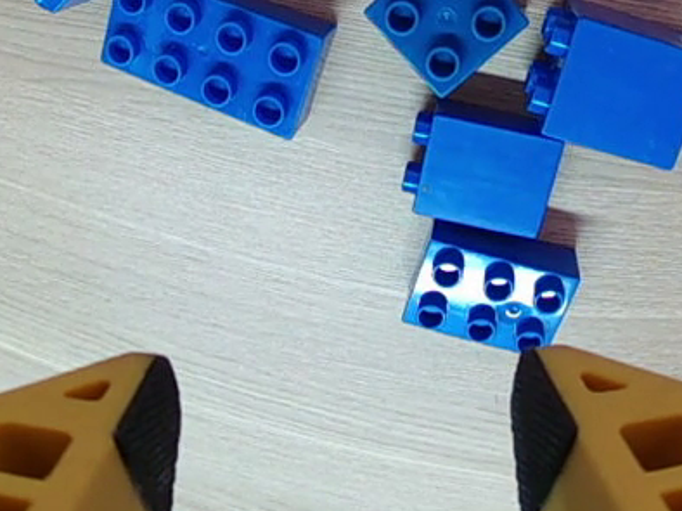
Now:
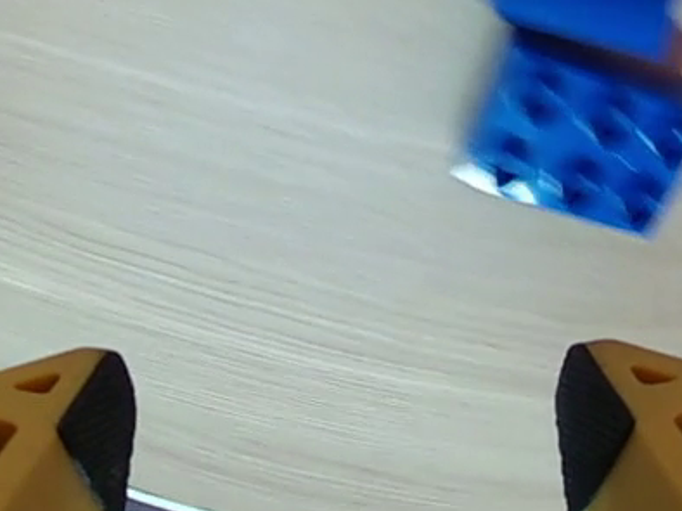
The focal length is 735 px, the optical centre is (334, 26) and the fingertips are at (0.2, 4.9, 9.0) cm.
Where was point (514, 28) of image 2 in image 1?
[433, 220]
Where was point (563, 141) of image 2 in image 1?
[471, 294]
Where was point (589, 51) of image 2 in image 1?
[488, 233]
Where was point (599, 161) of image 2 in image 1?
[495, 308]
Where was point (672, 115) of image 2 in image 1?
[546, 277]
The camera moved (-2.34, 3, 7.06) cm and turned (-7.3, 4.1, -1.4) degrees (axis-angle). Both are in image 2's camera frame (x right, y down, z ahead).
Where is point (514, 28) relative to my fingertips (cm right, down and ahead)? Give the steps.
In image 1: (433, 220)
Lens distortion: small
Corrected for the turn = (433, 220) rotated by (7.3, -4.1, 1.4) degrees = (375, 123)
Shift in x = 375 - 514 = -139 px
Pixels from centre = 375 - 334 = 41 px
Depth = (focal length · move right - pixels from centre · move ahead) / shift = (735 · (-2.34) - 41 · 7.06) / (-139) = (-1719.9 - 289.46) / (-139) = -2009.36 / (-139) = 14.5 cm
Right of the camera ≈ 3.7 cm
Down from the camera ≈ 0.0 cm
From the fingertips = (right, down, depth) - fingertips = (3.7, 0.0, 14.5) - (0.2, 4.9, 9.0) = (3.5, -4.9, 5.5) cm
Between the fingers? no
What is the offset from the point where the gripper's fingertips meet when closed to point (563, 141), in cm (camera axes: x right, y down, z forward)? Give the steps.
In image 1: (471, 294)
Lens distortion: small
Corrected for the turn = (471, 294) rotated by (7.3, -4.1, 1.4) degrees = (408, 192)
Shift in x = 408 - 563 = -155 px
Pixels from centre = 408 - 334 = 74 px
Depth = (focal length · move right - pixels from centre · move ahead) / shift = (735 · (-2.34) - 74 · 7.06) / (-155) = (-1719.9 - 522.44) / (-155) = -2242.34 / (-155) = 14.5 cm
Right of the camera ≈ 4.8 cm
Down from the camera ≈ 2.4 cm
From the fingertips = (right, down, depth) - fingertips = (4.8, 2.4, 14.5) - (0.2, 4.9, 9.0) = (4.6, -2.5, 5.5) cm
Between the fingers? no
